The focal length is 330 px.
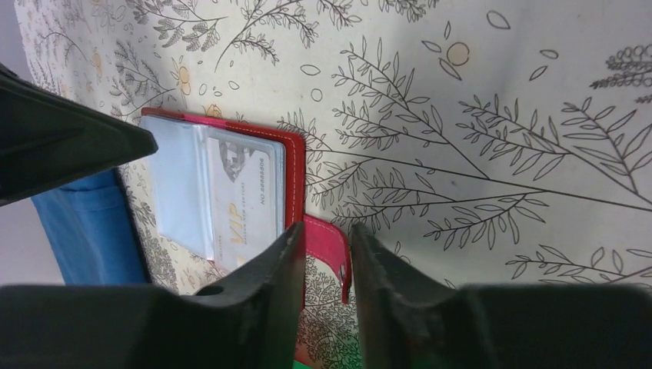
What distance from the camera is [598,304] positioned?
0.032 meters

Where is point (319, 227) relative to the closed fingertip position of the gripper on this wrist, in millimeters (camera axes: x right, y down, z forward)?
(-4, 1, 17)

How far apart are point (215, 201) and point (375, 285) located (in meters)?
0.151

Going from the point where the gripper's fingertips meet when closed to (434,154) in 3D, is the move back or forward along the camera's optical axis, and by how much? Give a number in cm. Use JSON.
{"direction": "back", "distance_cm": 2.7}

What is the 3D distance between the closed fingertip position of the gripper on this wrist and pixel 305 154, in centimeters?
3.8

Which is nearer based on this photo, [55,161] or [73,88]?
[55,161]

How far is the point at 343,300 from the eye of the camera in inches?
6.69

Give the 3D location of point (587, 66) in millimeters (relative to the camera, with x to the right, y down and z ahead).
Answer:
(70, -33, 89)

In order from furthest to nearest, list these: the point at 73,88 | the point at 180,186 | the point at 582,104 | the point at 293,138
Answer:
the point at 73,88, the point at 180,186, the point at 293,138, the point at 582,104

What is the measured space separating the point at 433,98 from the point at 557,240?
0.061 metres

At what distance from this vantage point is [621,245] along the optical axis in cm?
9.4

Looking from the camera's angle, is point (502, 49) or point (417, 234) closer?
point (502, 49)

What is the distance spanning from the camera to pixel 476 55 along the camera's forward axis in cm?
10.5

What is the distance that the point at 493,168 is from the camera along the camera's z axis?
0.363 ft

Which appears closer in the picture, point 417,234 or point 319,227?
point 417,234

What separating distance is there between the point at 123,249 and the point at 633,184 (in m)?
0.368

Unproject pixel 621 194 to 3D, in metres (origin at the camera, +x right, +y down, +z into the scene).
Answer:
(0.081, 0.002, 0.091)

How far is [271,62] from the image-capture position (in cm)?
16.1

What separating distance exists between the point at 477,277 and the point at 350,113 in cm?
8.1

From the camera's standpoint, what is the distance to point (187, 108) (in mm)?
217

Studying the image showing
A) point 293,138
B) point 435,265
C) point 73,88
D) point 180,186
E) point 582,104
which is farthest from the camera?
point 73,88

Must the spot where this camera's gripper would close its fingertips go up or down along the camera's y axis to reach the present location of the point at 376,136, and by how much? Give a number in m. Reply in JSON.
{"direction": "up", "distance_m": 0.039}

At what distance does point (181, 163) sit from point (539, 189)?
0.201m

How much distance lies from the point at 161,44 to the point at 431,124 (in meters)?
0.190

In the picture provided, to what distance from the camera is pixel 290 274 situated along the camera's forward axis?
96mm

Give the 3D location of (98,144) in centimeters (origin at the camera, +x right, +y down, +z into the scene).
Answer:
(-12.8, -2.4, 18.2)

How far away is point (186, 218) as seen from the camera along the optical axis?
0.234m
